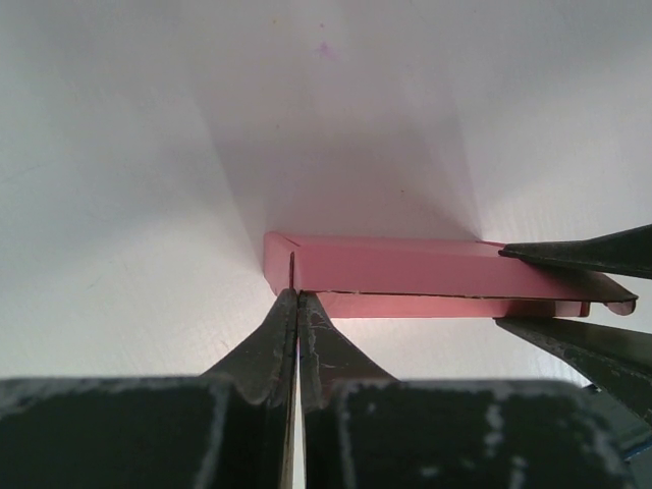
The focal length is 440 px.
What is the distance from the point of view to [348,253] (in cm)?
15.6

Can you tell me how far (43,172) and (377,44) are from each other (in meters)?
0.176

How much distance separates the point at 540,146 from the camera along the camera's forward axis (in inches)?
10.27

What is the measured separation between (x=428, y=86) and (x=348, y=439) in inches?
9.21

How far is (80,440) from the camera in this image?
0.030 m

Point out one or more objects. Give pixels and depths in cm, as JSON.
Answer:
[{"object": "box", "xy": [409, 270], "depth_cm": 15.7}]

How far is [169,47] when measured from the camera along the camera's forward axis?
202 millimetres

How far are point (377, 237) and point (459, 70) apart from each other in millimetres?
101

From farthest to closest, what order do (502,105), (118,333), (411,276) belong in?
(502,105) > (118,333) > (411,276)

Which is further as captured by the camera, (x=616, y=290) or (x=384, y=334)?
(x=384, y=334)

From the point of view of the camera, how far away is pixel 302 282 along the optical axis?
14.0 centimetres

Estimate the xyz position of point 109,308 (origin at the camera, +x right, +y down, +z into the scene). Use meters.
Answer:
(-0.111, 0.033, 0.218)

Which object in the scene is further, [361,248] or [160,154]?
[160,154]

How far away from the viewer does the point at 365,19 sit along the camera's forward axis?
0.730 ft

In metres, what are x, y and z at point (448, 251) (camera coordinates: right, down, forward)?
(0.048, 0.003, 0.176)

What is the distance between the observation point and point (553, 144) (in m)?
0.263

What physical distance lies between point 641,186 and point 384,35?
191 millimetres

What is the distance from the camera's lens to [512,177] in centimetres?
26.0
